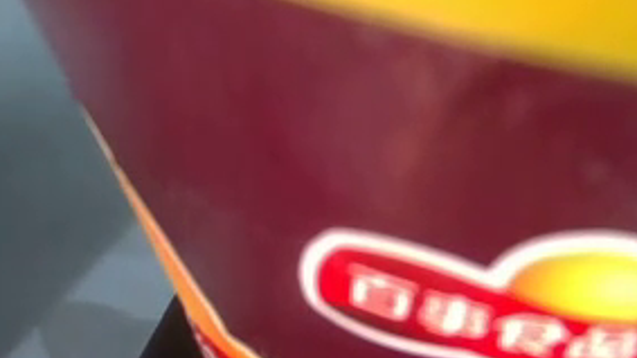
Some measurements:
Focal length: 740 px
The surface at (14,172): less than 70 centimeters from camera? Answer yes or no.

yes

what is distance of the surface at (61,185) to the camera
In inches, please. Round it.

I'd estimate 11 inches.

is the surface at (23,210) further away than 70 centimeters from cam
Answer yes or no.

no

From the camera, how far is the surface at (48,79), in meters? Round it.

Roughly 0.32 meters.

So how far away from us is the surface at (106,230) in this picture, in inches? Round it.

About 11 inches from the camera.

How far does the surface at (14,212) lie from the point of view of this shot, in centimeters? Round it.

Depth: 28 centimeters.

